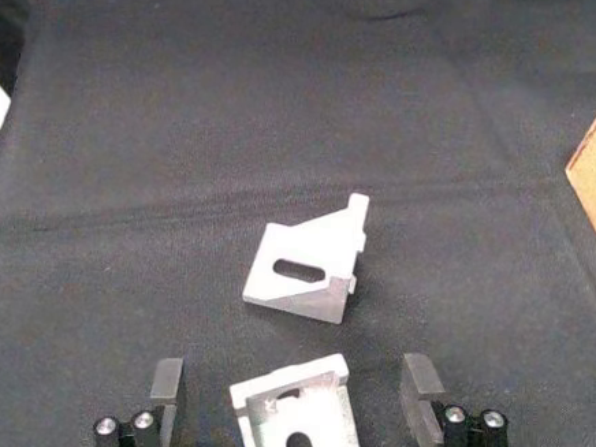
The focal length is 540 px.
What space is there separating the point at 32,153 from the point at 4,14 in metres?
0.79

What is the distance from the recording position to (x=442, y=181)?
0.26m

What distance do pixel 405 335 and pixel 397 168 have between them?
83 mm

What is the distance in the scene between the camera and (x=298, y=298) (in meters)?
0.20

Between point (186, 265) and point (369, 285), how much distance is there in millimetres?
77

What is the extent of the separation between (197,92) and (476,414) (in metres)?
0.20

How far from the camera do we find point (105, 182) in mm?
248

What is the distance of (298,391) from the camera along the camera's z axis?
172 mm

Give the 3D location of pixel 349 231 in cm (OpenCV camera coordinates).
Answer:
(1.8, 0.3, 19.4)

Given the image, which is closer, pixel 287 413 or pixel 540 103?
pixel 287 413

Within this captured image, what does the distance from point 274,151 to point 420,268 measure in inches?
3.48

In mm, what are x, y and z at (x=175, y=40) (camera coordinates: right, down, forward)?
(-72, -107, 304)

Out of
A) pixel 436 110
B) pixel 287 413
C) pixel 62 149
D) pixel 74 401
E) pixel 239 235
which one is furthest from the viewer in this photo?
pixel 436 110

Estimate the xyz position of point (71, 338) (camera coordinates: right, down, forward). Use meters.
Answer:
(-0.088, 0.045, 0.207)

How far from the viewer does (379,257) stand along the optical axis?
9.18 inches

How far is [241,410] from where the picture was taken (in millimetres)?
161

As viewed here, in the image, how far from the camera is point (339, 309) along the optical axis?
8.07 inches

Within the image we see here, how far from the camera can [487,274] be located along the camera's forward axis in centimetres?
23.1

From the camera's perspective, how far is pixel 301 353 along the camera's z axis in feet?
0.69

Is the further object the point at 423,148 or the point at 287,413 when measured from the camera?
the point at 423,148

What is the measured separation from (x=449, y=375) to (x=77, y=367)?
13.9cm

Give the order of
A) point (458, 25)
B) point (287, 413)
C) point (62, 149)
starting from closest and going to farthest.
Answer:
1. point (287, 413)
2. point (62, 149)
3. point (458, 25)

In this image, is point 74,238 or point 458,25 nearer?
point 74,238
